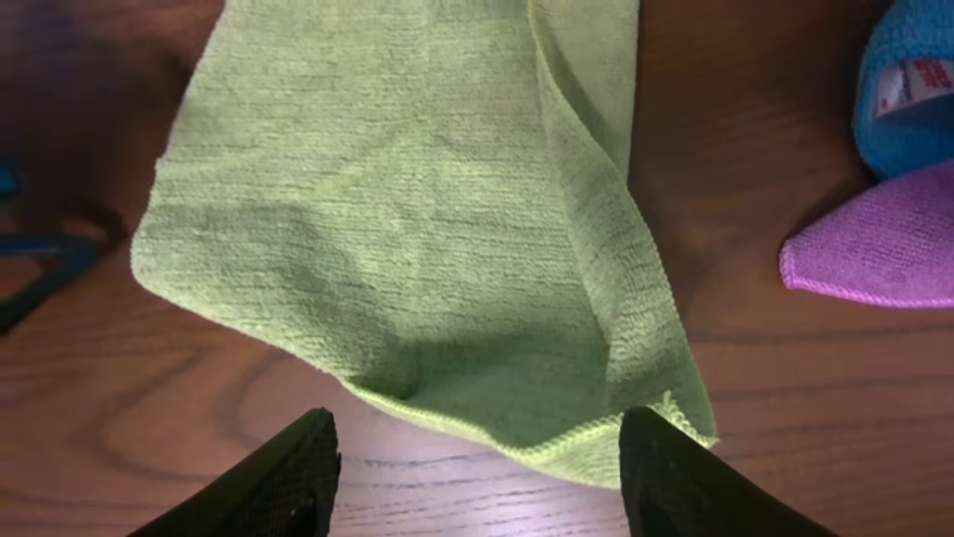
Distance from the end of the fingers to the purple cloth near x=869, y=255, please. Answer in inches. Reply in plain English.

From the end effector fingertips to the purple cloth near x=869, y=255 it is 7.1 in.

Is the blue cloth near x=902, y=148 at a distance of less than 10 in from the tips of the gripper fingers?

Yes

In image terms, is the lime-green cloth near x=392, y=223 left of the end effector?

Yes

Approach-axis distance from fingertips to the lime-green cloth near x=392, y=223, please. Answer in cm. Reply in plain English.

In the gripper's forward direction, the gap from the tips to the lime-green cloth near x=392, y=223 measures 15.4 cm.

